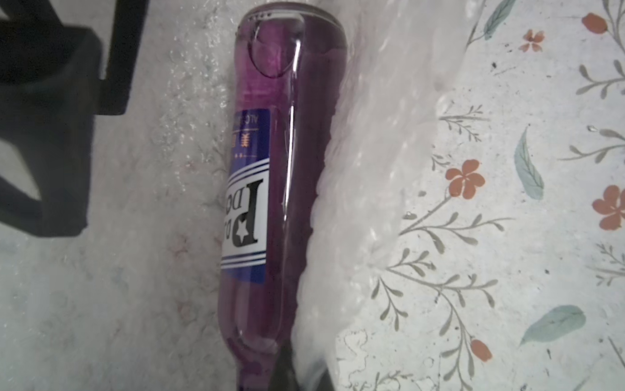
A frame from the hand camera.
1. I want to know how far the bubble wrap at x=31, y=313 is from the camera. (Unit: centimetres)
21.5 centimetres.
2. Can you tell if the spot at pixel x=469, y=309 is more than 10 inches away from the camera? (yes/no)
No.
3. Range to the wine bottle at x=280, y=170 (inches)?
Its depth is about 5.3 inches.
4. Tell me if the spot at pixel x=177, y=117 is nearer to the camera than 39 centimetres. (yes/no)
Yes.
